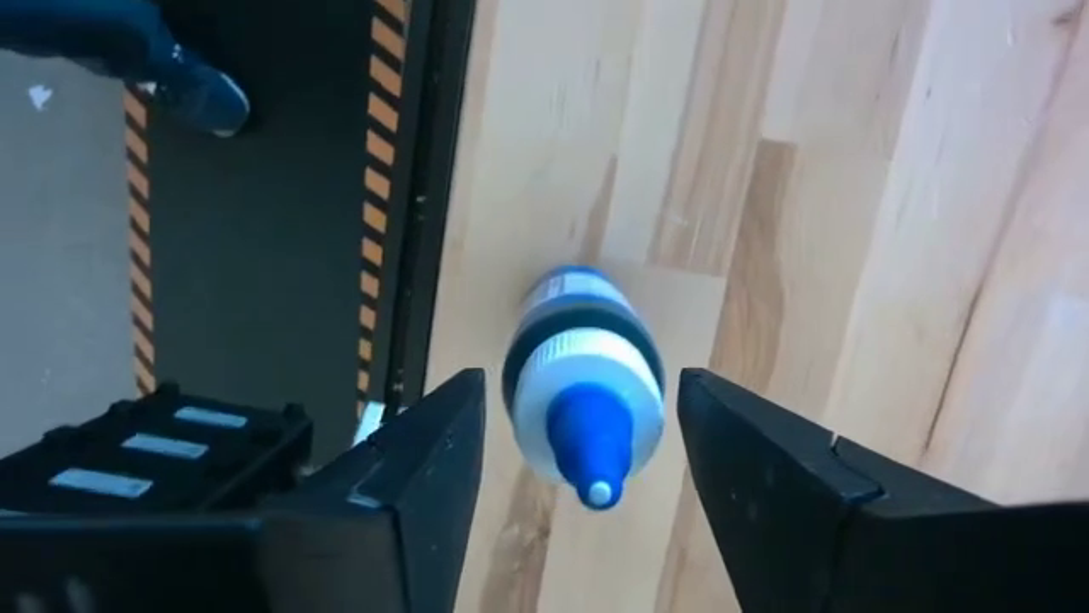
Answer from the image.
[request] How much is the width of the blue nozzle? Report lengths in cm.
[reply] 1.2 centimetres
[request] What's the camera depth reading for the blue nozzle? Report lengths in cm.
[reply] 8.7 centimetres
